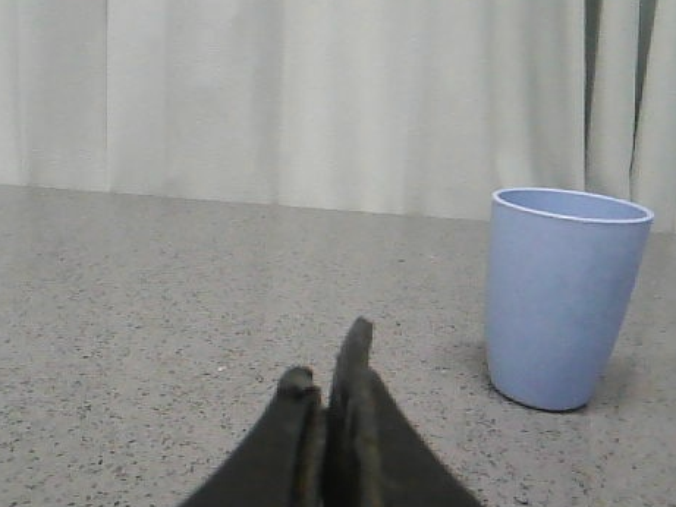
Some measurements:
depth at the point at (622, 488): 31 centimeters
distance camera to the point at (251, 178): 79 centimeters
viewer distance to the point at (365, 490): 8 centimeters
